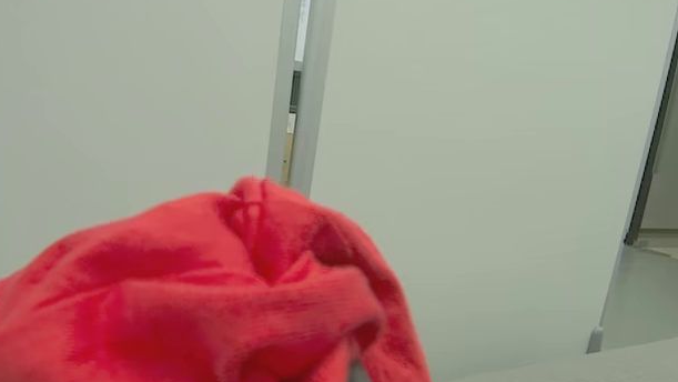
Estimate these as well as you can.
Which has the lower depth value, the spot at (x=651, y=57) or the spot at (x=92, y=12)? Closer: the spot at (x=92, y=12)
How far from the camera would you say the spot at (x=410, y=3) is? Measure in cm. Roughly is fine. It's about 94 cm away.
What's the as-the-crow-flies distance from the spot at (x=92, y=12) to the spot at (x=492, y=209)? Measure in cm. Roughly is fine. I get 82 cm.
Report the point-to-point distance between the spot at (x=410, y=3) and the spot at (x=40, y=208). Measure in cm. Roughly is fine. 65 cm
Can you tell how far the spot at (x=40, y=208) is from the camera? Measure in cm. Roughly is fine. The spot at (x=40, y=208) sits about 65 cm away.
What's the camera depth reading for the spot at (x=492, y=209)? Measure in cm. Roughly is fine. Around 115 cm.
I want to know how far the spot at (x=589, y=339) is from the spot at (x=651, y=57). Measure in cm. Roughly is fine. Around 69 cm.
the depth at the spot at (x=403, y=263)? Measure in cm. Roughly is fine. Close to 103 cm.
